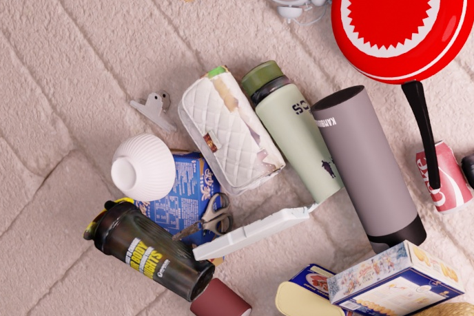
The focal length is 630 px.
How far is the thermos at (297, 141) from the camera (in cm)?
98.2
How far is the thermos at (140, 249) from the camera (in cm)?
105.9
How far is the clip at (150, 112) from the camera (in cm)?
112.4
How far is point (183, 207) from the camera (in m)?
1.087
